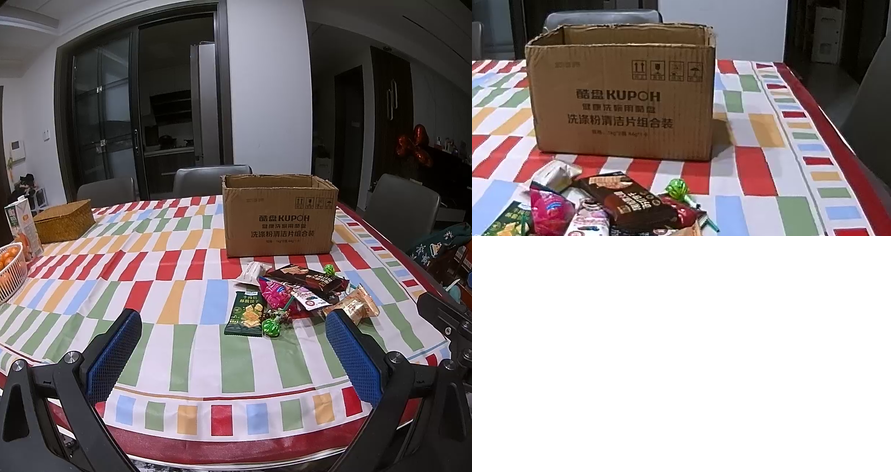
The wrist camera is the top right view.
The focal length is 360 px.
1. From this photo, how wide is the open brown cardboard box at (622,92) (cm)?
23.4 centimetres
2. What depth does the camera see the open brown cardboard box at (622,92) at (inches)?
17.1 inches
